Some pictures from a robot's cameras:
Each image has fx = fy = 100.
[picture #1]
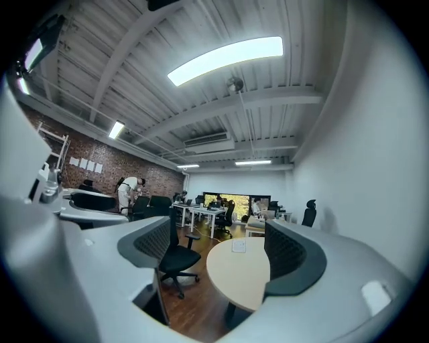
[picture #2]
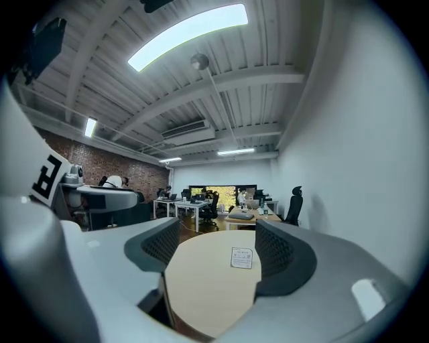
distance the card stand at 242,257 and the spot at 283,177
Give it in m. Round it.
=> Roughly 3.0m.
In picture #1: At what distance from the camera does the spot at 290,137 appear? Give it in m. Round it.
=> Roughly 2.4m.
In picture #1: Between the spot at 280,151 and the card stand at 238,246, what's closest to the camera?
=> The card stand at 238,246.
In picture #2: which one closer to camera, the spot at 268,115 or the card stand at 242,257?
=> The card stand at 242,257.
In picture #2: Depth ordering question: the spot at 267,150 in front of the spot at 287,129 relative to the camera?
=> No.
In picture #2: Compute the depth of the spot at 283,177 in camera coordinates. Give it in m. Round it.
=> Roughly 2.8m.
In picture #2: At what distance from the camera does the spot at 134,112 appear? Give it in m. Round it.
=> Roughly 1.8m.
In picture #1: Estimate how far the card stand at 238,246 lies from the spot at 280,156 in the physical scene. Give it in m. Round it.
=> Roughly 4.0m.
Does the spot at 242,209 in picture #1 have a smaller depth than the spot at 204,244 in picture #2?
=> No.
